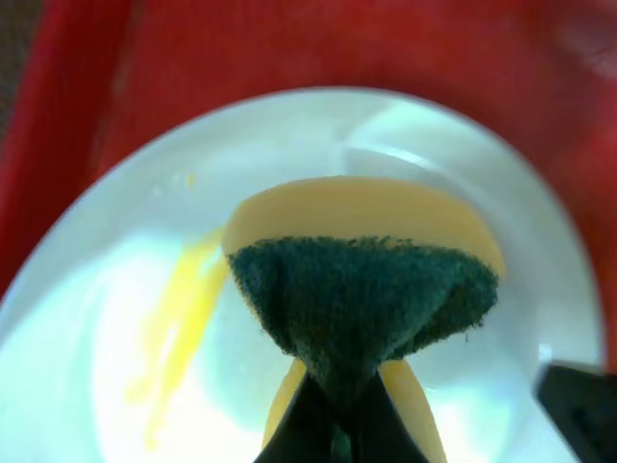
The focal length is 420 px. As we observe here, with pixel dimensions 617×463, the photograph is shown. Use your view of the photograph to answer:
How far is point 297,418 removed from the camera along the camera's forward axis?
0.218 ft

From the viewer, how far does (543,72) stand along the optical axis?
6.12 inches

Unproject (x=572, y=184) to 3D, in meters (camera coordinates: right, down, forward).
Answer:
(0.109, -0.019, 0.162)

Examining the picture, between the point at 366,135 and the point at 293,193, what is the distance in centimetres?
3.3

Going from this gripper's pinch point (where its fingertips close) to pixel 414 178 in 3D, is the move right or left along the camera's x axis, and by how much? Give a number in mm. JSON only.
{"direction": "right", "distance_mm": 30}

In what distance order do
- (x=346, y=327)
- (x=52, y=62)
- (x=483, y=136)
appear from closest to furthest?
(x=346, y=327) < (x=52, y=62) < (x=483, y=136)

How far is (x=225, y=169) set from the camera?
0.131 m

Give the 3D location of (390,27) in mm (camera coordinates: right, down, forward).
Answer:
(28, -70, 140)

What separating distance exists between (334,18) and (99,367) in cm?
13.1

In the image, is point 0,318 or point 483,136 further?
point 483,136

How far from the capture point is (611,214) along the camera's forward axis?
0.168 metres

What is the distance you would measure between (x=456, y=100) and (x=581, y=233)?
3.14 inches

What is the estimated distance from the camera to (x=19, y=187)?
0.391 feet

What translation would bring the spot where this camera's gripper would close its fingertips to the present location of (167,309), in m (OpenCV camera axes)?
(-0.051, -0.010, 0.038)

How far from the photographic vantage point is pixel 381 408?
68 millimetres

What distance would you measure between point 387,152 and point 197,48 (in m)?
0.067

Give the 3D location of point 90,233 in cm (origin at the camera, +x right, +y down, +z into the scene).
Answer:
(-6.2, 0.1, 12.4)

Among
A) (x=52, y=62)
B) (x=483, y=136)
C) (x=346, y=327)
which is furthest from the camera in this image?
(x=483, y=136)

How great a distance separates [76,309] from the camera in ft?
0.412

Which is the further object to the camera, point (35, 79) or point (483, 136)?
point (483, 136)

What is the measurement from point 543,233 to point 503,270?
21 millimetres

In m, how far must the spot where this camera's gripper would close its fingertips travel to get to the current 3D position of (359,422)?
0.027

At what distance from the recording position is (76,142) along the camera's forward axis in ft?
0.402

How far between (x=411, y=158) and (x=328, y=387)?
9.1 centimetres

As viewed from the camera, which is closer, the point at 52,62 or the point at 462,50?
the point at 52,62

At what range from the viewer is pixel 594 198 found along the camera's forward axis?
0.166m

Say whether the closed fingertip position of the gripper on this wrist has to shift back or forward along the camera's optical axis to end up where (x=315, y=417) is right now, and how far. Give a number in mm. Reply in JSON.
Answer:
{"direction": "back", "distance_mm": 26}
